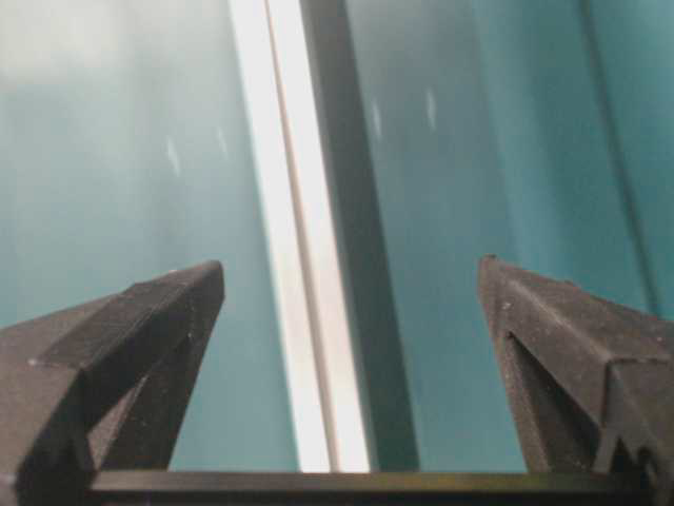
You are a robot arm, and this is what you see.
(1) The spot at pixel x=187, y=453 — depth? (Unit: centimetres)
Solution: 34.0 cm
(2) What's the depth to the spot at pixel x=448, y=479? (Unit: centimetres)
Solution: 7.9 cm
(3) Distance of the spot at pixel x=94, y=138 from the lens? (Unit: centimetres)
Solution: 34.7 cm
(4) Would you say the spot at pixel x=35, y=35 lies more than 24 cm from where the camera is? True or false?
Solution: true
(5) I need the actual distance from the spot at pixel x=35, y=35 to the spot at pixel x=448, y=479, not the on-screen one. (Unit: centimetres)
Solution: 34.9 cm
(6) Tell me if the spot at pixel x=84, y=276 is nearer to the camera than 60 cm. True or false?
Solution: true
